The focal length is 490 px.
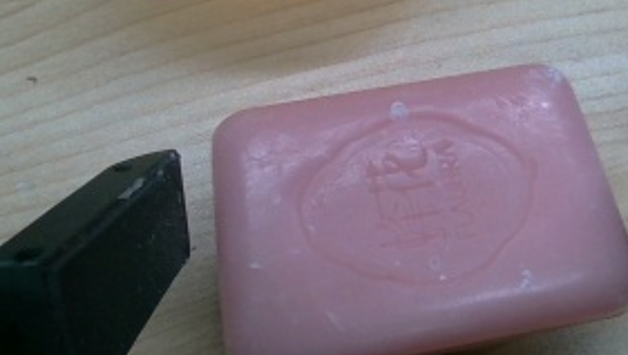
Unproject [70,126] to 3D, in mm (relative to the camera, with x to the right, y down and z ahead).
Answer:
(-63, -14, 132)

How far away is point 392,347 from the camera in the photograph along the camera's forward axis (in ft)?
0.28

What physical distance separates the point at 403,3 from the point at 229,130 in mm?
69

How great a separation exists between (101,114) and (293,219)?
0.07 meters

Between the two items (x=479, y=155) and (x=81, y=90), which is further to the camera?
(x=81, y=90)

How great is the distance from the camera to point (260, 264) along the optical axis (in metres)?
0.09

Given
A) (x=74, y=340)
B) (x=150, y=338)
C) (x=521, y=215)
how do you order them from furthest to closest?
(x=150, y=338)
(x=521, y=215)
(x=74, y=340)

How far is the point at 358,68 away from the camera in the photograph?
13.0 centimetres

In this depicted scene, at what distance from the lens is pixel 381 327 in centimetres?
8.5

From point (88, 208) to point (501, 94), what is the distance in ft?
0.25

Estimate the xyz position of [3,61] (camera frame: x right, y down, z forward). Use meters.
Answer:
(-0.085, -0.032, 0.139)

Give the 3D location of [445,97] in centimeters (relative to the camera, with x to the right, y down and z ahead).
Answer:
(2.6, -1.6, 9.4)

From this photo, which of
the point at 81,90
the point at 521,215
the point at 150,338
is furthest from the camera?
the point at 81,90

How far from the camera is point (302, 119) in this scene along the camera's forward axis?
0.10 m

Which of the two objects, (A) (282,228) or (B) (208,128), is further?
(B) (208,128)

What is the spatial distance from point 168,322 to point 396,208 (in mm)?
60

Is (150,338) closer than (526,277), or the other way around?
(526,277)

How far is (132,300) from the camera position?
7.8cm

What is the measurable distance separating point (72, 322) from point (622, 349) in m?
0.11

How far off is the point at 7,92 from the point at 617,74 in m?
0.17

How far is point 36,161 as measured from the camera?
0.425 feet

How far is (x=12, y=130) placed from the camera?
0.13m

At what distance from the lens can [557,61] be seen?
0.412 feet
